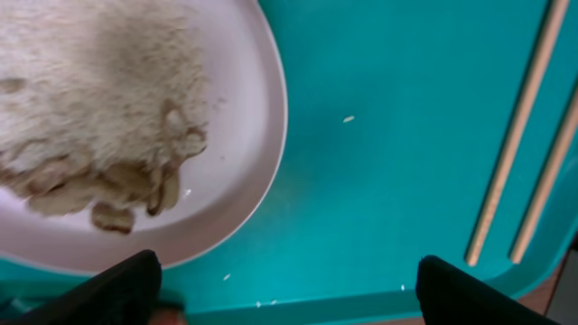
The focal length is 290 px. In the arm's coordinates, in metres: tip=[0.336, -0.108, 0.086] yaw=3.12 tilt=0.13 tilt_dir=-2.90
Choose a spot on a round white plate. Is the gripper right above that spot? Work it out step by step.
Round white plate: at (228, 175)
Going straight down, the gripper lands at: (272, 174)
Gap right in the image ≈ -0.025 m
Gap up in the image ≈ -0.007 m
Image right, in the arm's axes = (cos(yaw), sin(yaw)) = (cos(3.12), sin(3.12)) = (-1.000, 0.022)
Image up, in the arm's axes = (-sin(yaw), cos(yaw)) = (-0.022, -1.000)
Move = gap right * image right + gap up * image up = -0.025 * (-1.000, 0.022) + (-0.007) * (-0.022, -1.000) = (0.025, 0.006) m
Target = tip + move = (0.336, -0.108) + (0.025, 0.006) = (0.361, -0.102) m
Distance to move = sqrt(0.025^2 + 0.006^2) = 0.026 m
Lined up (within 0.02 m)? 0.026 >= 0.02, so no
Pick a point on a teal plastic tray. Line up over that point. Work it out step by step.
Teal plastic tray: at (408, 64)
Going straight down, the gripper lands at: (272, 174)
Gap right in the image ≈ 0.075 m
Gap up in the image ≈ 0.055 m
Image right, in the arm's axes = (cos(yaw), sin(yaw)) = (cos(3.12), sin(3.12)) = (-1.000, 0.022)
Image up, in the arm's axes = (-sin(yaw), cos(yaw)) = (-0.022, -1.000)
Move = gap right * image right + gap up * image up = 0.075 * (-1.000, 0.022) + 0.055 * (-0.022, -1.000) = (-0.076, -0.053) m
Target = tip + move = (0.336, -0.108) + (-0.076, -0.053) = (0.260, -0.161) m
Distance to move = sqrt((-0.076)^2 + (-0.053)^2) = 0.093 m
Lined up before moving (within 0.02 m)? 0.093 >= 0.02, so no
